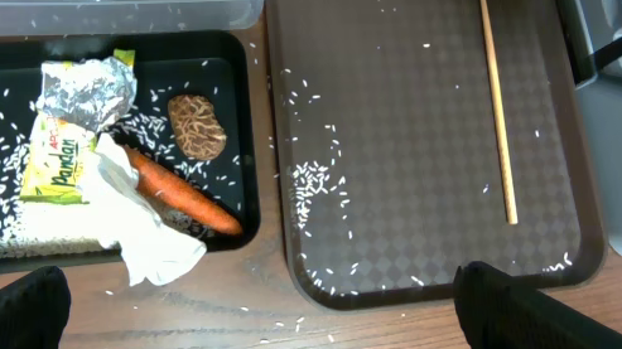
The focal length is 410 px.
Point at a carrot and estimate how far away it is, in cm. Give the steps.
Position in the image: (163, 185)
Endpoints: (139, 172), (239, 233)
Size in the image = √((239 - 139)² + (233 - 172)²) = 117 px
Physical size ≈ 9.7 cm
Distance from the camera = focal length × physical size / size in the image = 410 × 9.7 / 117 = 34.0 cm
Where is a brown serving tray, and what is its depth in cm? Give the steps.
Position in the image: (376, 38)
Endpoints: (276, 116), (571, 88)
Size in the image = √((571 - 276)² + (116 - 88)²) = 296 px
Physical size ≈ 29.8 cm
Distance from the camera = focal length × physical size / size in the image = 410 × 29.8 / 296 = 41.3 cm
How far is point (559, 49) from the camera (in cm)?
41.2
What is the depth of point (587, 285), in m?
0.380
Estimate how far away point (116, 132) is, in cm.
36.7
